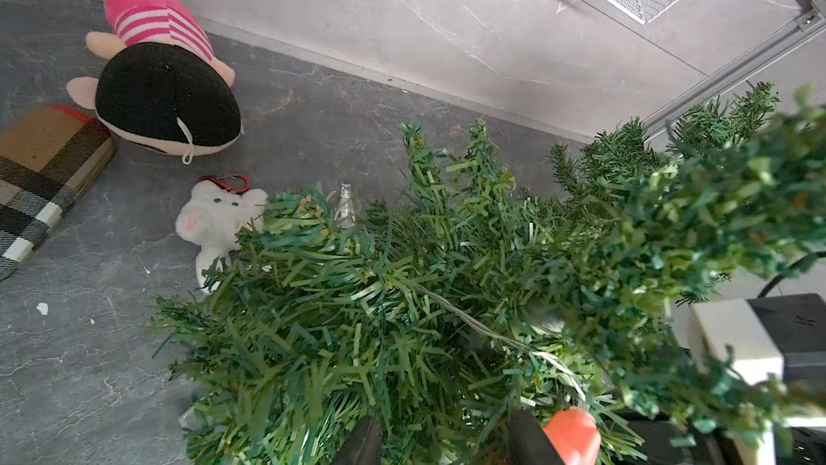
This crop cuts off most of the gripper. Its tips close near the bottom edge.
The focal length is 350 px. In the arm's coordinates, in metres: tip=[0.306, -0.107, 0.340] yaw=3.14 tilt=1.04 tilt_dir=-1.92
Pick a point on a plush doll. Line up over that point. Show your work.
Plush doll: at (160, 97)
Going straight down, the gripper lands at: (389, 434)
Gap right in the picture ≈ -0.162 m
Gap up in the picture ≈ 0.254 m
Picture right, in the arm's axes = (cos(yaw), sin(yaw)) = (cos(3.14), sin(3.14)) = (-1.000, 0.002)
Picture up, in the arm's axes = (-sin(yaw), cos(yaw)) = (-0.002, -1.000)
Move = gap right × picture right + gap up × picture up = -0.162 × (-1.000, 0.002) + 0.254 × (-0.002, -1.000) = (0.161, -0.254) m
Target = tip + move = (0.306, -0.107) + (0.161, -0.254) = (0.467, -0.361) m
Distance to move = √(0.161² + (-0.254)²) = 0.301 m
Already lined up (within 0.02 m)? 0.301 ≥ 0.02, so no
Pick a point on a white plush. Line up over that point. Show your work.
White plush: at (216, 211)
Going straight down, the gripper lands at: (389, 434)
Gap right in the picture ≈ -0.100 m
Gap up in the picture ≈ 0.183 m
Picture right, in the arm's axes = (cos(yaw), sin(yaw)) = (cos(3.14), sin(3.14)) = (-1.000, 0.002)
Picture up, in the arm's axes = (-sin(yaw), cos(yaw)) = (-0.002, -1.000)
Move = gap right × picture right + gap up × picture up = -0.100 × (-1.000, 0.002) + 0.183 × (-0.002, -1.000) = (0.100, -0.183) m
Target = tip + move = (0.306, -0.107) + (0.100, -0.183) = (0.406, -0.290) m
Distance to move = √(0.100² + (-0.183)²) = 0.209 m
Already lined up (within 0.02 m)? 0.209 ≥ 0.02, so no
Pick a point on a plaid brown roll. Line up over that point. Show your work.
Plaid brown roll: at (34, 180)
Going straight down, the gripper lands at: (389, 434)
Gap right in the picture ≈ -0.231 m
Gap up in the picture ≈ 0.177 m
Picture right, in the arm's axes = (cos(yaw), sin(yaw)) = (cos(3.14), sin(3.14)) = (-1.000, 0.002)
Picture up, in the arm's axes = (-sin(yaw), cos(yaw)) = (-0.002, -1.000)
Move = gap right × picture right + gap up × picture up = -0.231 × (-1.000, 0.002) + 0.177 × (-0.002, -1.000) = (0.231, -0.177) m
Target = tip + move = (0.306, -0.107) + (0.231, -0.177) = (0.537, -0.284) m
Distance to move = √(0.231² + (-0.177)²) = 0.291 m
Already lined up (within 0.02 m)? 0.291 ≥ 0.02, so no
